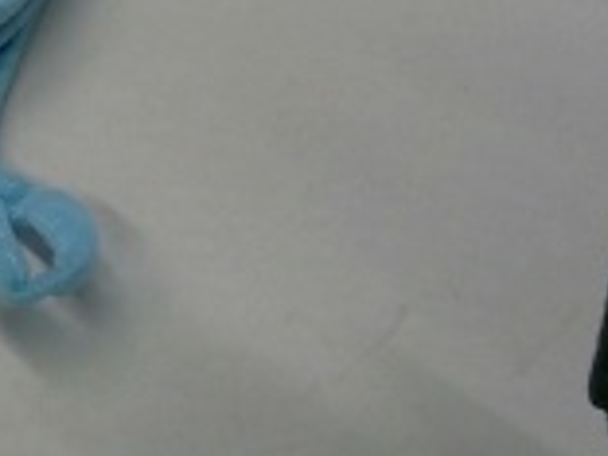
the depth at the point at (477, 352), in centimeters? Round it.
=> From the viewpoint of this photo, the point at (477, 352) is 14 centimeters away.
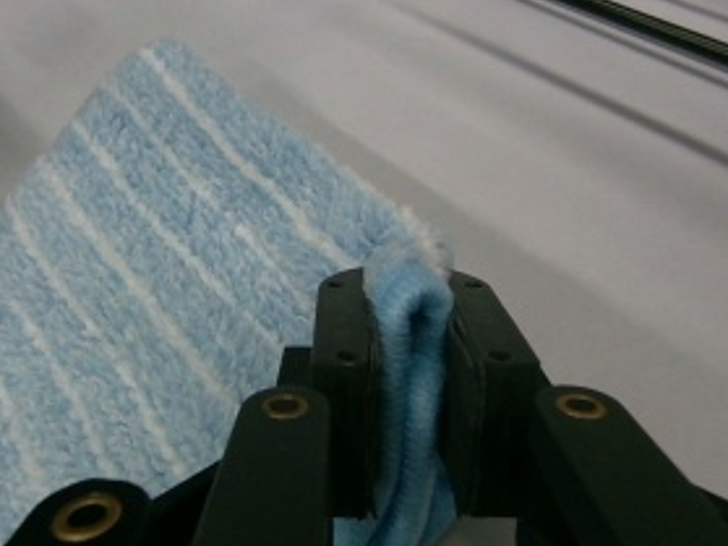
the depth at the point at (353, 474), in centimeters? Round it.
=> From the viewpoint of this photo, the point at (353, 474) is 7 centimeters away.
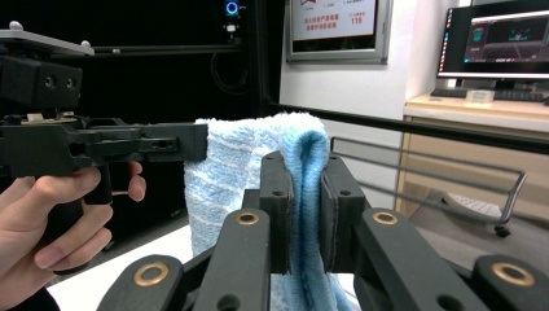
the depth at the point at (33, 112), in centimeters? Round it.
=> From the viewpoint of this photo, the point at (33, 112) is 18 centimeters away.
